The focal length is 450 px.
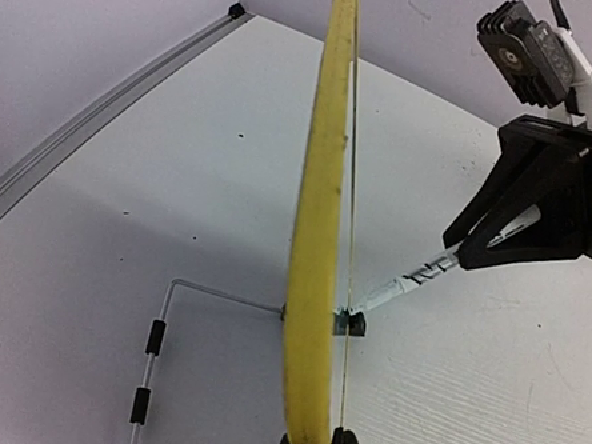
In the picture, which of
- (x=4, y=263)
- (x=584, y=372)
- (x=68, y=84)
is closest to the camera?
(x=4, y=263)

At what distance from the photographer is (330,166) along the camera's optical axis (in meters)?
0.063

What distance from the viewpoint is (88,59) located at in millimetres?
470

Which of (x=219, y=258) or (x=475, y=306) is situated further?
(x=475, y=306)

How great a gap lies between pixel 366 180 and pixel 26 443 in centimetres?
43.1

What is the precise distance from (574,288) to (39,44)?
67.0 cm

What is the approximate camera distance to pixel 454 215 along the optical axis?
1.703 ft

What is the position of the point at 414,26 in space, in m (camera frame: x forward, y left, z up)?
(0.664, -0.186, 0.315)

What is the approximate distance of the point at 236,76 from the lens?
592mm

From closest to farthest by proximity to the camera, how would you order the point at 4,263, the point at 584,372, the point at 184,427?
the point at 184,427
the point at 4,263
the point at 584,372

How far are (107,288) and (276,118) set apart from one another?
0.299 metres

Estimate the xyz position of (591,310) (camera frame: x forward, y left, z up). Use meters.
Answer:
(0.477, -0.367, -0.112)

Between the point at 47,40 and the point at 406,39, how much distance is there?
0.535 m

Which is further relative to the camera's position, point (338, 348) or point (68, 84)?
point (68, 84)

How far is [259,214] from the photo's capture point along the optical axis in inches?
17.76

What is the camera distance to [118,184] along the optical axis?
16.95 inches

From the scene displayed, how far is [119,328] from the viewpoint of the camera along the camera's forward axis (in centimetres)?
34.2

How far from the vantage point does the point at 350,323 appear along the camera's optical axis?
15.12 inches

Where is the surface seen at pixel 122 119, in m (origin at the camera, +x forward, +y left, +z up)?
(0.490, 0.202, 0.117)

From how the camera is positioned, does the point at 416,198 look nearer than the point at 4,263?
No

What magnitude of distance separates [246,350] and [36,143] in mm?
328

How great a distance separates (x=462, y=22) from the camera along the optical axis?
24.63 inches

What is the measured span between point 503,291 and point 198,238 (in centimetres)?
32.8
